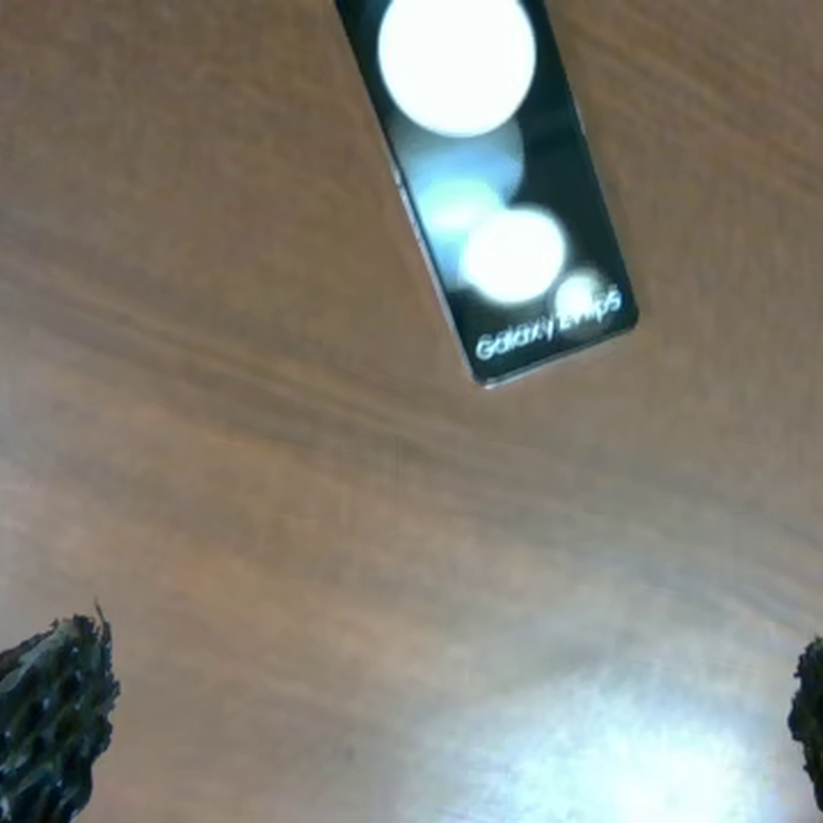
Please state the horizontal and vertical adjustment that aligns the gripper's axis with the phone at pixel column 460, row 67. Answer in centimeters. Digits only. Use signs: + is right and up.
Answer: (-0.3, 6.7)
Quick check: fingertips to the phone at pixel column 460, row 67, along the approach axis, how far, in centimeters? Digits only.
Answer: 23.4
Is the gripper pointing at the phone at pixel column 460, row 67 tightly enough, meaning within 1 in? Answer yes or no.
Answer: no
